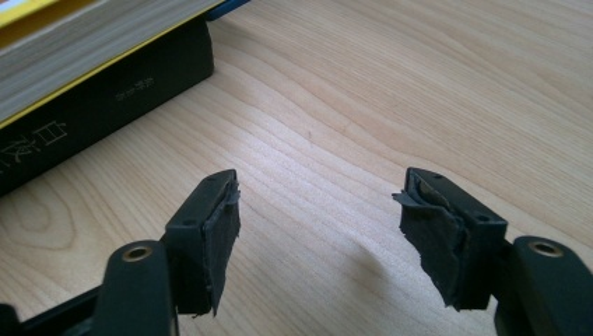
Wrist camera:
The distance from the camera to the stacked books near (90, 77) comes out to twelve centimetres.
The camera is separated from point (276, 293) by eleven centimetres.
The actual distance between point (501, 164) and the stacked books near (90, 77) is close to nineteen centimetres.
